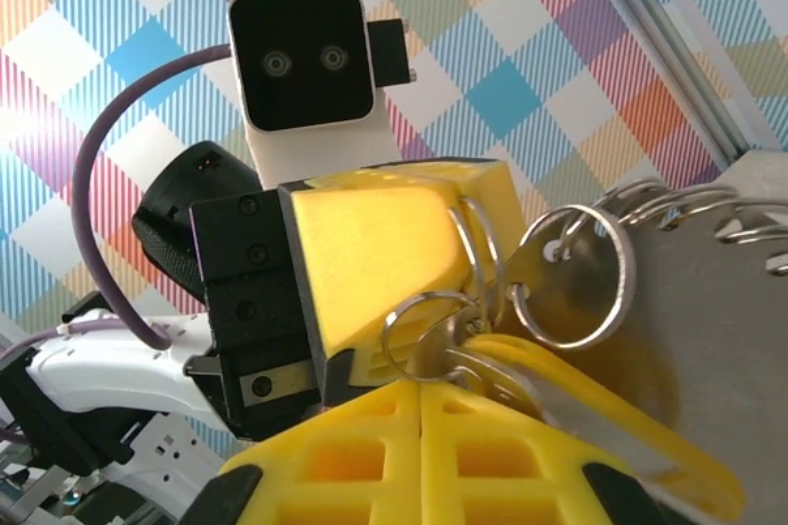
L/R offset to the yellow-headed key at x=575, y=391 - Right 1 in.
